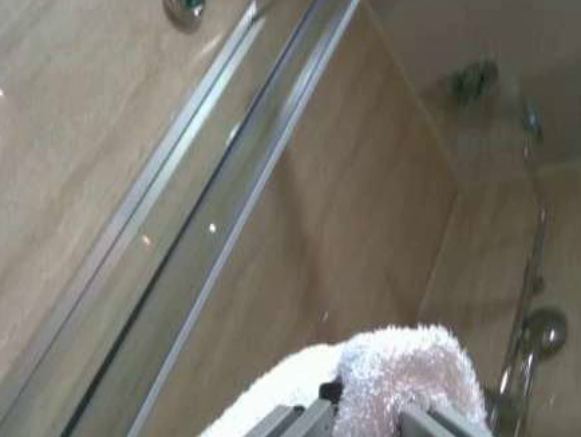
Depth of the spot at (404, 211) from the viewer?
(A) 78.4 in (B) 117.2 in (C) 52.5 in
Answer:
(C)
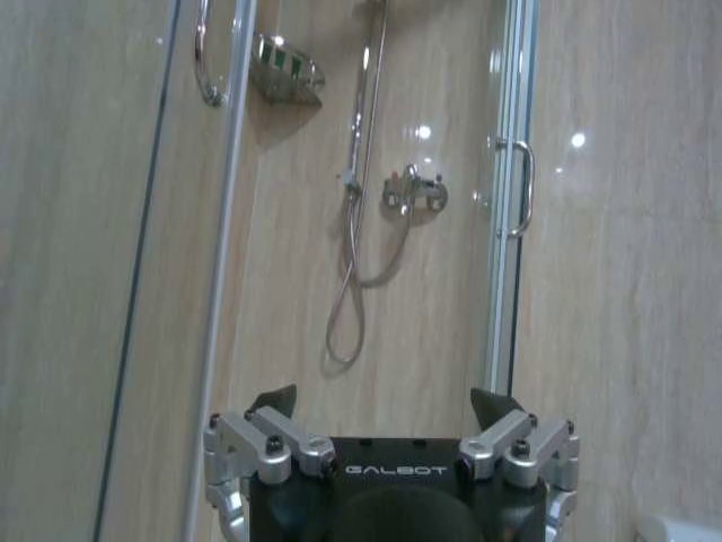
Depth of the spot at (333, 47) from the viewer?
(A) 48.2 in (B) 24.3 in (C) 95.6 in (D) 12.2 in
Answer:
(A)
